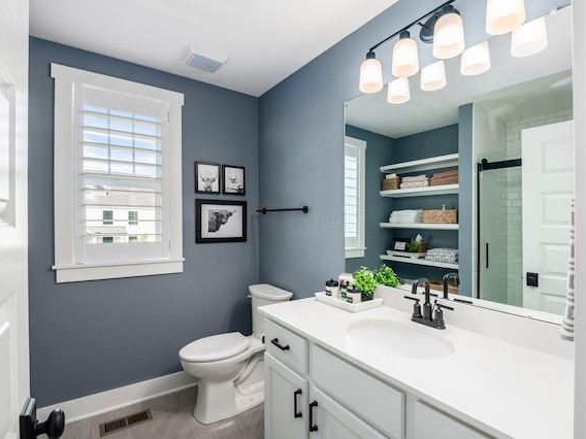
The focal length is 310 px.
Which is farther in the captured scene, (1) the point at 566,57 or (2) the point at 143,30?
(2) the point at 143,30

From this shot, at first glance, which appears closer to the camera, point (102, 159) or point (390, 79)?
point (390, 79)

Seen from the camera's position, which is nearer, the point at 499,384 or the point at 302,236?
the point at 499,384

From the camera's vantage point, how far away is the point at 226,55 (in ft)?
7.45

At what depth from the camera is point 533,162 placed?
46.9 inches

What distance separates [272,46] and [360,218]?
134 cm

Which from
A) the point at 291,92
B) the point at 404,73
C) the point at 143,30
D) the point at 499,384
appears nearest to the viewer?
the point at 499,384

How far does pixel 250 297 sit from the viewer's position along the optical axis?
2.81 metres

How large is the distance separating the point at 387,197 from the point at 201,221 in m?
1.61

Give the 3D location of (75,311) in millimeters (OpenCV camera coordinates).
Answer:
(-1512, 644, 2232)

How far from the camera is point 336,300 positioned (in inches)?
70.4

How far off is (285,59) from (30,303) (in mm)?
2421

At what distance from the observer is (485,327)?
1.32 metres

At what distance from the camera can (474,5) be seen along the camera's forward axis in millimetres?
1387

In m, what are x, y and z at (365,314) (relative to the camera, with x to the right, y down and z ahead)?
(0.38, 0.50, 1.63)

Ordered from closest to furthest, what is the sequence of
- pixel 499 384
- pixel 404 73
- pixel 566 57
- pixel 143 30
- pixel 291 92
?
pixel 499 384 < pixel 566 57 < pixel 404 73 < pixel 143 30 < pixel 291 92

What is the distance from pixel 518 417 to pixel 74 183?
2621 millimetres

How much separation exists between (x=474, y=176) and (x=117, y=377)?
2.69 meters

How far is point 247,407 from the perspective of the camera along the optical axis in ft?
7.41

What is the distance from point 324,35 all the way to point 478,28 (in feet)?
3.17

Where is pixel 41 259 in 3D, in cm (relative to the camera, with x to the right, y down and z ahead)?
(-166, 26, 212)

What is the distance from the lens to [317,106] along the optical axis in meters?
2.28

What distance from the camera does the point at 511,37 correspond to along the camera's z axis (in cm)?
126
